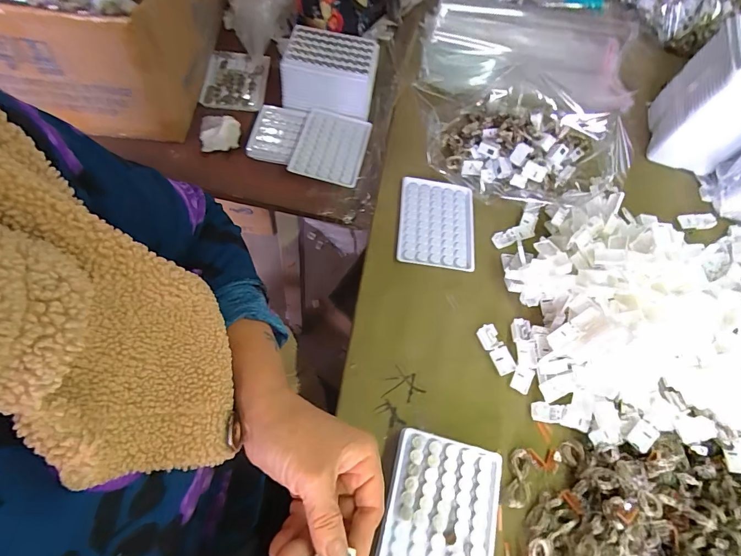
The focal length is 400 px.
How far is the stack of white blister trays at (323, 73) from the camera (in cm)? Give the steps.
Edge pixels: (279, 64), (374, 80)
Physical size ≈ 14.3 cm
Size in the image = √((374 − 279)² + (80 − 64)²) = 96 px
Depth = focal length × physical size / size in the image = 400 × 14.3 / 96 = 59.6 cm
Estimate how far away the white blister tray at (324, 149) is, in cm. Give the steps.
Edge pixels: (298, 139), (364, 156)
Physical size ≈ 9.7 cm
Size in the image = √((364 − 298)² + (156 − 139)²) = 68 px
Depth = focal length × physical size / size in the image = 400 × 9.7 / 68 = 57.1 cm
